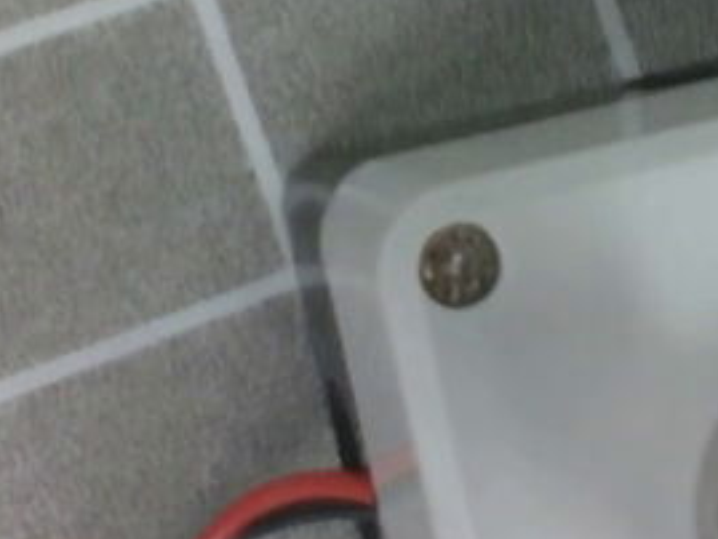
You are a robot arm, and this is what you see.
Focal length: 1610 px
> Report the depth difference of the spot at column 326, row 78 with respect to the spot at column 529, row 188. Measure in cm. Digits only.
6.2
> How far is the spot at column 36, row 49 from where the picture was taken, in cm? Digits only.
18.7
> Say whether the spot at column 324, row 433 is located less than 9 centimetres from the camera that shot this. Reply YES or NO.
NO.
